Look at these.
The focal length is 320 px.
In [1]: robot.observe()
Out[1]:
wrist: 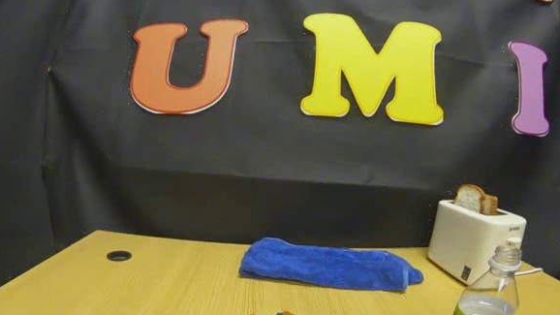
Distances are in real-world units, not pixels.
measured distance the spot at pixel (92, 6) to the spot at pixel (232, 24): 467 millimeters.
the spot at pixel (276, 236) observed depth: 661 millimeters.
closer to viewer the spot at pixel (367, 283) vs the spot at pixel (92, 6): The spot at pixel (367, 283).
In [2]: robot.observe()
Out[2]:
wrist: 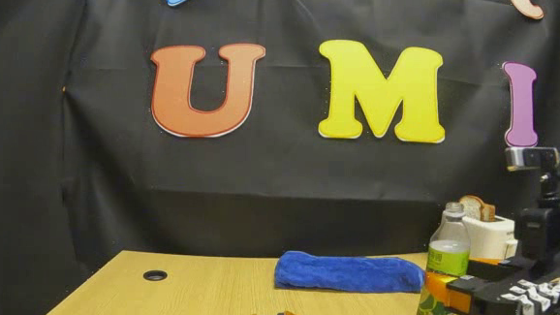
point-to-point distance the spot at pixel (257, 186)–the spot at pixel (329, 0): 610 millimeters.
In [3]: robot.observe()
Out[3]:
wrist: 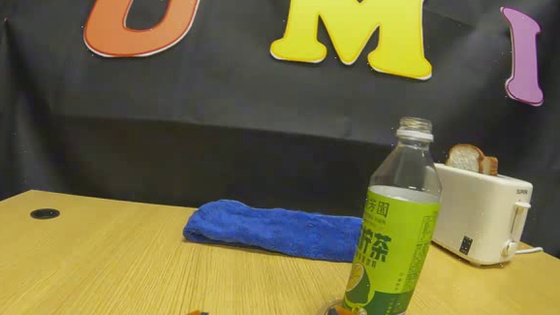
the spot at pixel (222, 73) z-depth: 550 millimeters.
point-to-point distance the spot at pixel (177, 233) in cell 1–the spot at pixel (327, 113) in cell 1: 460 millimeters.
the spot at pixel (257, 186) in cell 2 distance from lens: 709 millimeters.
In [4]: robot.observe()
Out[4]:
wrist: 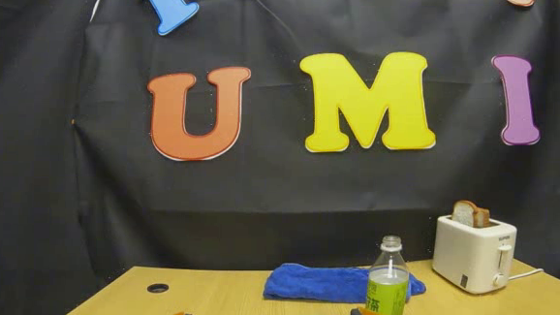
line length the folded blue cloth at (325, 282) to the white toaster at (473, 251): 315 millimeters.
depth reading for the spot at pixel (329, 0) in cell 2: 756 millimeters.
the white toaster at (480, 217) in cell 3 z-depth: 374 millimeters.
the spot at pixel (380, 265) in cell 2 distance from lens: 592 millimeters.
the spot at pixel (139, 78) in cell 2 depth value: 749 millimeters.
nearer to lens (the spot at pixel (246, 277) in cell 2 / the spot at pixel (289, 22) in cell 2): The spot at pixel (246, 277) in cell 2.
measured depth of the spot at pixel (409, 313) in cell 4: 457 millimeters.
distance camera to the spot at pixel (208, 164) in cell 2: 719 millimeters.
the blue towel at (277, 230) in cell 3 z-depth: 414 millimeters.
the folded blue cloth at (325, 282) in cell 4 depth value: 584 millimeters.
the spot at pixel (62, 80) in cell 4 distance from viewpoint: 775 millimeters.
